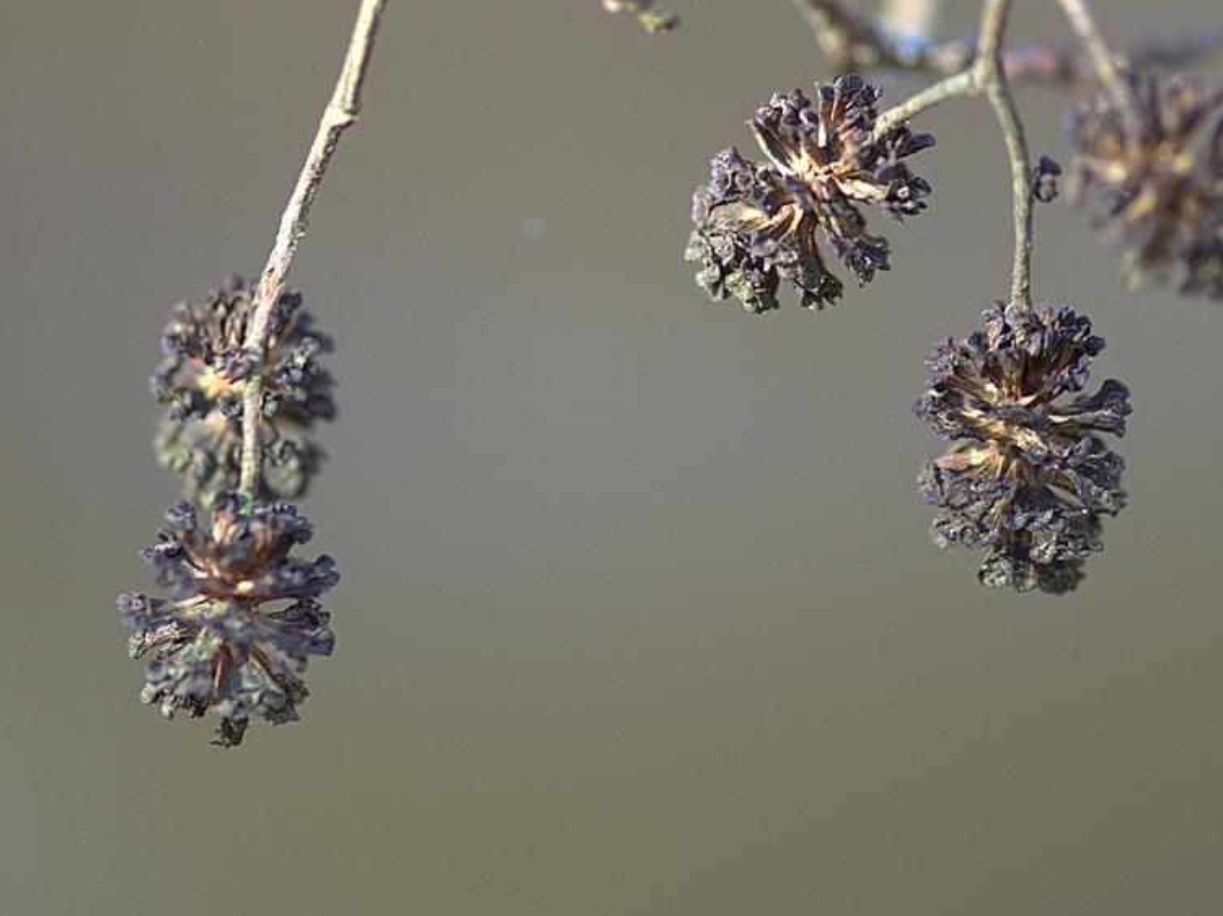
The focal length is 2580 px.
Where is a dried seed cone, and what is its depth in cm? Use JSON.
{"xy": [1023, 447], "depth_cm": 15.1}
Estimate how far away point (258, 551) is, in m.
0.144
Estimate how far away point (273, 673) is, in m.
0.144
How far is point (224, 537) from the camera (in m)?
0.143
